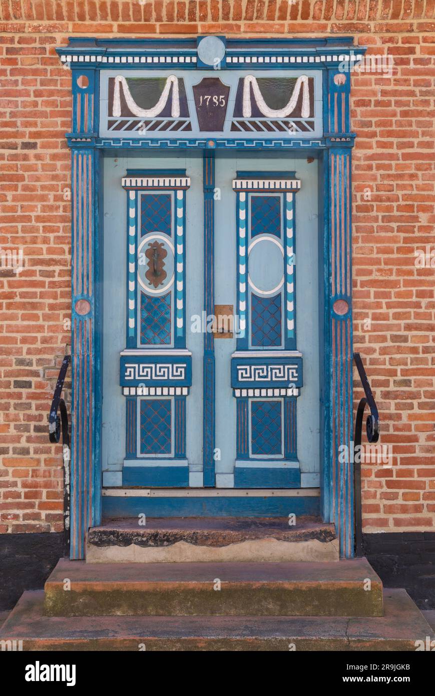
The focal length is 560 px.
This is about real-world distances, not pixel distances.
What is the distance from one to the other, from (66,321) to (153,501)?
1426mm

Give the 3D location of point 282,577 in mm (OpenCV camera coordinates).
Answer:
(407, 1434, 3508)

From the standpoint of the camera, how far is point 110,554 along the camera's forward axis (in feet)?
12.3

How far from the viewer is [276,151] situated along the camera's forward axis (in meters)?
4.04

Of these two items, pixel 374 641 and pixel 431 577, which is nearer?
pixel 374 641

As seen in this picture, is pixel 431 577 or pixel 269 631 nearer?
pixel 269 631

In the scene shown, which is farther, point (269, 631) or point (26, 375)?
point (26, 375)

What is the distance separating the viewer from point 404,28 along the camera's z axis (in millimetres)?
3939

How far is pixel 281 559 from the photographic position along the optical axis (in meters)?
3.72

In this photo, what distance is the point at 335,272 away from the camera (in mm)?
3906

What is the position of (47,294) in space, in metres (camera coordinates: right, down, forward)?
(-1.20, -0.38, 3.95)

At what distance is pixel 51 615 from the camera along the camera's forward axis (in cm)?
347

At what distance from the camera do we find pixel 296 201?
4133mm

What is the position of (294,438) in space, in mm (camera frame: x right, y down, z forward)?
(559, 660, 4102)

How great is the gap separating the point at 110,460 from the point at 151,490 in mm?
367

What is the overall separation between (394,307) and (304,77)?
1732mm

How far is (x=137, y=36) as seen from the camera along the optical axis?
3.92m

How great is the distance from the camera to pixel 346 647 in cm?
319

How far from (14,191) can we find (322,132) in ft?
7.21

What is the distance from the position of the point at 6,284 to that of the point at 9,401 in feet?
2.70

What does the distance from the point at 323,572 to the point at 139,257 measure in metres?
2.49
